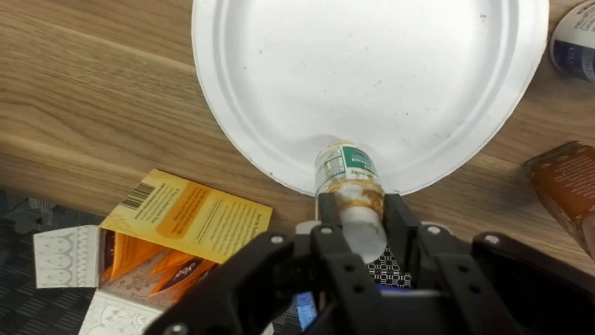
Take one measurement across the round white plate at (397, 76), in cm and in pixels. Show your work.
Actual span ≈ 21.3 cm
Edges: (205, 97), (520, 97)
Span in pixels = 520 − 205 = 315 px
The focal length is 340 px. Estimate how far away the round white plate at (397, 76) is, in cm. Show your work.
Distance = focal length × actual span ÷ span in pixels = 340 × 21.3 ÷ 315 = 23.0 cm
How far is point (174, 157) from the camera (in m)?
0.291
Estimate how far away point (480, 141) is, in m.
0.236
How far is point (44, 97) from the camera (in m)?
0.277
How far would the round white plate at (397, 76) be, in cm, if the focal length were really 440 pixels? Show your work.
Distance = focal length × actual span ÷ span in pixels = 440 × 21.3 ÷ 315 = 29.8 cm
